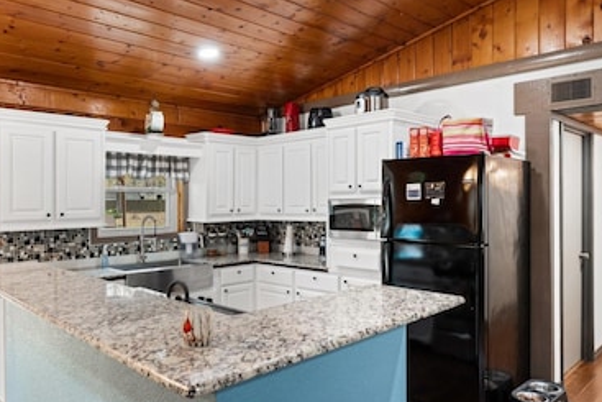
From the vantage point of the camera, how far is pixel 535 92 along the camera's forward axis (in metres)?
3.63

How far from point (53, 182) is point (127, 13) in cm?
139

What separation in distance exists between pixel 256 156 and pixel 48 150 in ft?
6.82

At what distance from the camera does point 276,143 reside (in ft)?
16.9

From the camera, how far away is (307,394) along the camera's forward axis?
4.70 feet

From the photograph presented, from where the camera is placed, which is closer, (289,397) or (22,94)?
(289,397)

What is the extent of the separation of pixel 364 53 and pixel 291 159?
47.7 inches

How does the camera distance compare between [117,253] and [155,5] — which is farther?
[117,253]

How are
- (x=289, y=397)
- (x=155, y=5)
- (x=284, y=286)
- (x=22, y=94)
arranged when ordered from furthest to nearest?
1. (x=284, y=286)
2. (x=22, y=94)
3. (x=155, y=5)
4. (x=289, y=397)

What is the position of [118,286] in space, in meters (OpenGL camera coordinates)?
(-0.72, -0.34, -2.01)

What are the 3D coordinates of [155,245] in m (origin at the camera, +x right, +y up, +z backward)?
(-1.40, -0.43, -4.89)

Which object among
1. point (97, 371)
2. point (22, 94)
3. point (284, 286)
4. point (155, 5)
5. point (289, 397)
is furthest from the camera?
point (284, 286)

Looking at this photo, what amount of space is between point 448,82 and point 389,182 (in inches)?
44.4

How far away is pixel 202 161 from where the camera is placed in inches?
196

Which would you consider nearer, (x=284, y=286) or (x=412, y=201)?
(x=412, y=201)

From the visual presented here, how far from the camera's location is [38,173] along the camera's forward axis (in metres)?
3.74

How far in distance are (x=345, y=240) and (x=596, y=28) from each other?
2.32 meters

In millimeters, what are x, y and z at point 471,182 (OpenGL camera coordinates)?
(1035, 109, -3121)

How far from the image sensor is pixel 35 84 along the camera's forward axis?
4032 millimetres

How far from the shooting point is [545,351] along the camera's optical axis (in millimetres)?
3612

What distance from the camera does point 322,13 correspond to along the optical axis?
148 inches

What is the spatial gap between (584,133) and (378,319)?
3649 mm

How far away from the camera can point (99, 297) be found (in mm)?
1806
